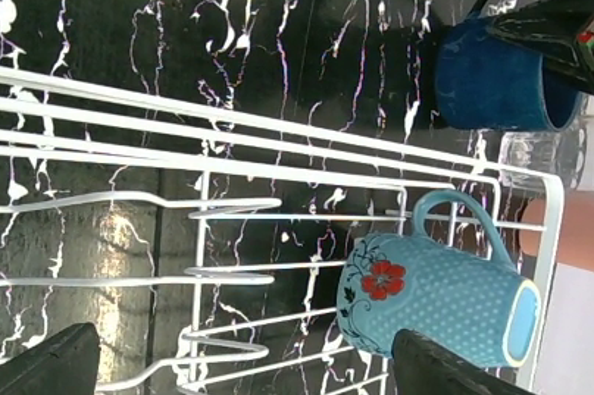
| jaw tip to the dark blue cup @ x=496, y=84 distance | 34.1 cm |
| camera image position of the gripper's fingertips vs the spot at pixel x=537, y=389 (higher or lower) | higher |
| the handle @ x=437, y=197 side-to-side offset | 12.5 cm to the right |
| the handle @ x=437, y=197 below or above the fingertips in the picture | above |
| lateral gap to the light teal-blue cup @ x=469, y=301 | 12.4 cm to the right |
